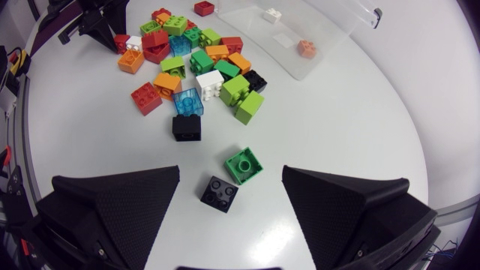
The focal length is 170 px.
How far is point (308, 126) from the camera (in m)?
0.244
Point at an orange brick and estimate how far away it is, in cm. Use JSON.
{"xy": [130, 61], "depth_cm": 21.4}
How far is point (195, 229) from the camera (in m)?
0.166
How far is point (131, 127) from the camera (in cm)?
19.7
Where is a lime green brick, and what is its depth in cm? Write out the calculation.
Pixel: (234, 93)
Endpoints: (221, 98), (248, 82)
Size in the image = √((248 - 221)² + (98 - 82)²) = 31 px
True size ≈ 4.1 cm
Depth = focal length · true size / size in the image = 170 · 4.1 / 31 = 22.5 cm
